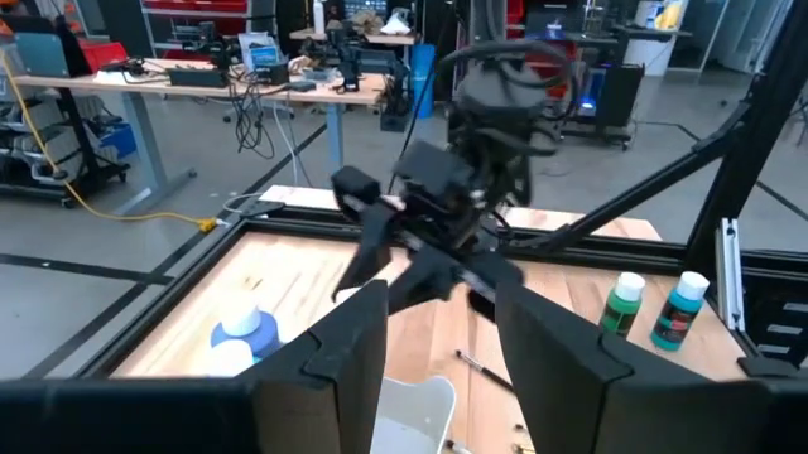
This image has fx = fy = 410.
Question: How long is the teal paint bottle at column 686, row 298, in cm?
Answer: The length of the teal paint bottle at column 686, row 298 is about 10.1 centimetres.

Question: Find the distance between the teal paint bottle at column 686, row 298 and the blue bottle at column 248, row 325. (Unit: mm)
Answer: The straight-line distance between the teal paint bottle at column 686, row 298 and the blue bottle at column 248, row 325 is 462 millimetres.

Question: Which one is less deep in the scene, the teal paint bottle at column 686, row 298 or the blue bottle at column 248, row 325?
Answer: When the teal paint bottle at column 686, row 298 and the blue bottle at column 248, row 325 are compared by distance to the camera, the closer is the blue bottle.

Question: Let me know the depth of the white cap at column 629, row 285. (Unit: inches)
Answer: The white cap at column 629, row 285 lies at roughly 17.7 inches from the camera.

